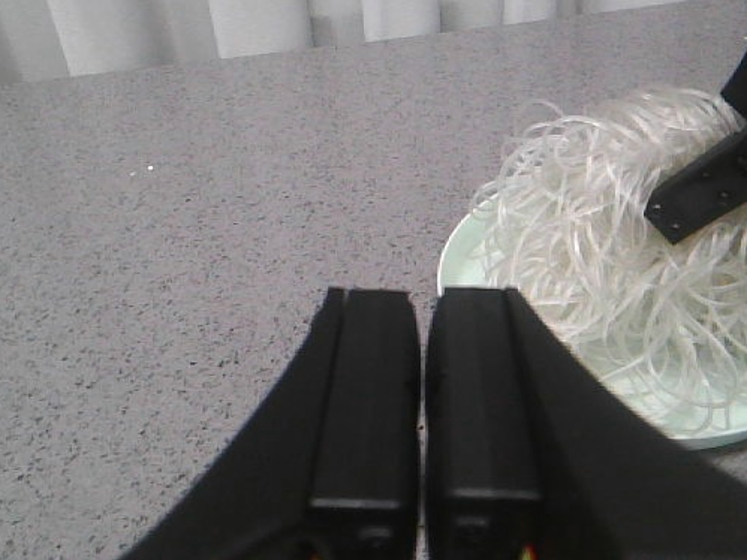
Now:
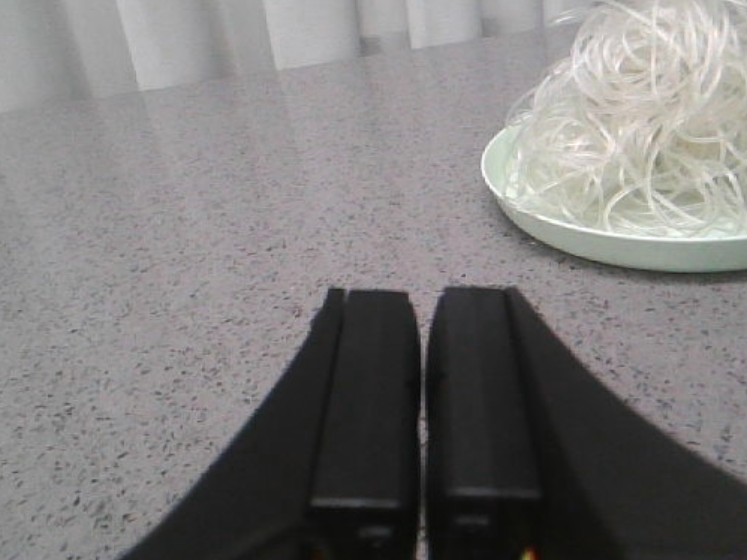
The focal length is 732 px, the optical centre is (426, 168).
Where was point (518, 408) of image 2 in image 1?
on the gripper
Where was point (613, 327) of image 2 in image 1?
hidden
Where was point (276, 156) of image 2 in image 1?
[228, 203]
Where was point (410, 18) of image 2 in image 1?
[365, 6]
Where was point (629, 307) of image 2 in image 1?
hidden
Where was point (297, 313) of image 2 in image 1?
hidden
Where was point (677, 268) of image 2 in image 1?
hidden
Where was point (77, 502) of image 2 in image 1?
out of view
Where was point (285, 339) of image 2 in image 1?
hidden
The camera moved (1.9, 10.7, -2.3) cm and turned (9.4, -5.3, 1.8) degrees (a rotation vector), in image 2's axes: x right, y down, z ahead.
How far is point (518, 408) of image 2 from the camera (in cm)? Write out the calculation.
Same point in image 1: it moves with the camera, so can't triangulate
Depth by eye ≈ 8.8 cm
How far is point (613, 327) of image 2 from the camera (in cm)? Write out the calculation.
Same point in image 1: hidden, so can't triangulate
Depth by eye ≈ 26.0 cm
